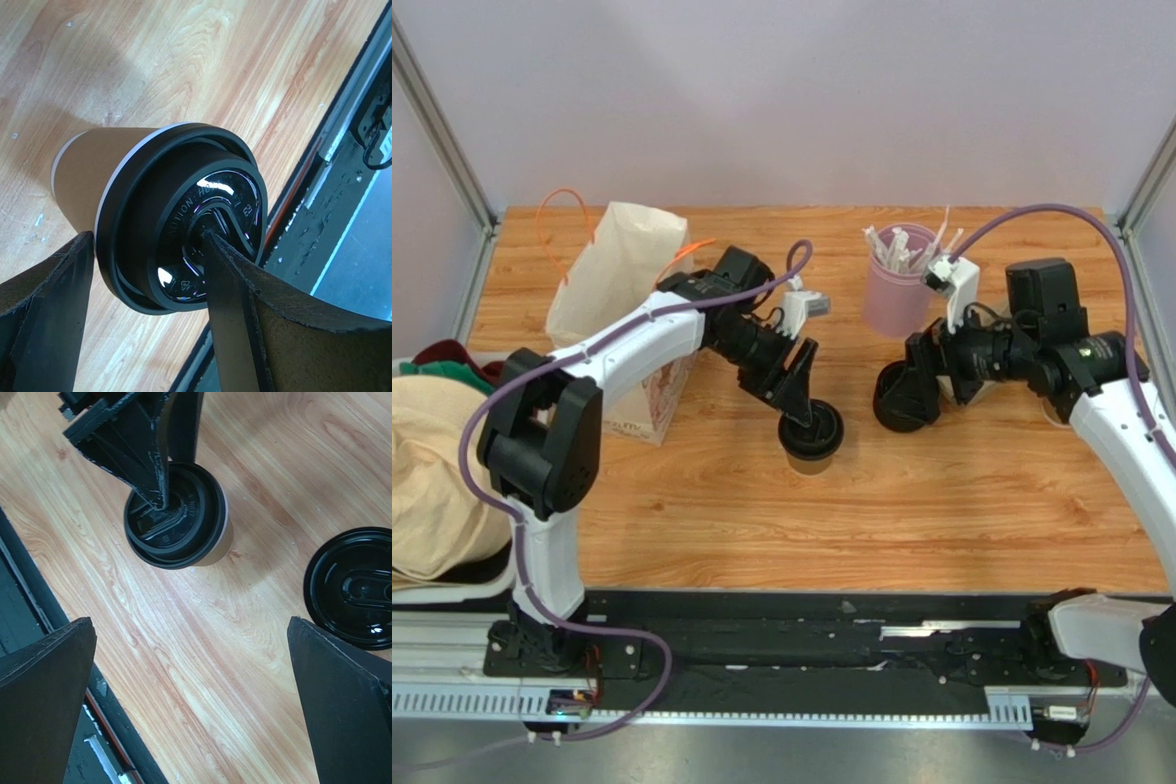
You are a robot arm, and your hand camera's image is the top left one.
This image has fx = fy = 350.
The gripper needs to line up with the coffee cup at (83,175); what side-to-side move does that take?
It comes to 1.2 in left.
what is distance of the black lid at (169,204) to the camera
The camera is 5.0 in from the black lid at (169,204).
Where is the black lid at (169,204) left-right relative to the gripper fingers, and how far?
My estimate is 0.3 in right.
